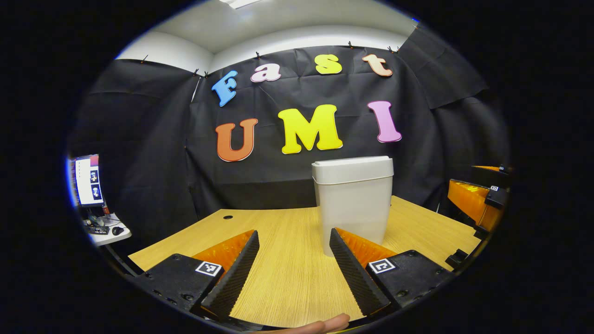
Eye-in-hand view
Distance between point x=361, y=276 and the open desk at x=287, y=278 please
approx. 286 mm

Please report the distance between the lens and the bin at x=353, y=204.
approx. 297 mm

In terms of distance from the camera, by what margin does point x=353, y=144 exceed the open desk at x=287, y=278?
approx. 500 mm

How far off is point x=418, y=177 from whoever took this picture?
approx. 669 mm

